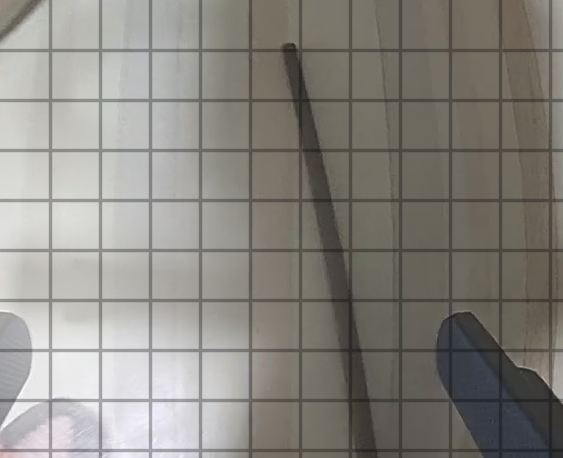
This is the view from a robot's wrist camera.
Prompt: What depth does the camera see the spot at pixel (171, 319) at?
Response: Roughly 14.6 centimetres.

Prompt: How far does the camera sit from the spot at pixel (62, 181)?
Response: I'd estimate 14.5 centimetres.

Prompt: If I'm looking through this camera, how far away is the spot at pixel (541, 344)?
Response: Estimated at 15.8 centimetres.

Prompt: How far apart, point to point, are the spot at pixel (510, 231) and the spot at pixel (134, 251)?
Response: About 12.5 centimetres, straight-line.

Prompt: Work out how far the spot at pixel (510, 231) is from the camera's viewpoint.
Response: Its depth is about 15.9 centimetres.

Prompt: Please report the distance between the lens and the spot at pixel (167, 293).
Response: Roughly 14.6 centimetres.

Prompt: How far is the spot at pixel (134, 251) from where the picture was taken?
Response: Close to 14.6 centimetres.

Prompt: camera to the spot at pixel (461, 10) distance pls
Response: 16.2 centimetres or so.

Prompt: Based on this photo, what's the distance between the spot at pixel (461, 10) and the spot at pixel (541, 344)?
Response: Approximately 12.5 centimetres.

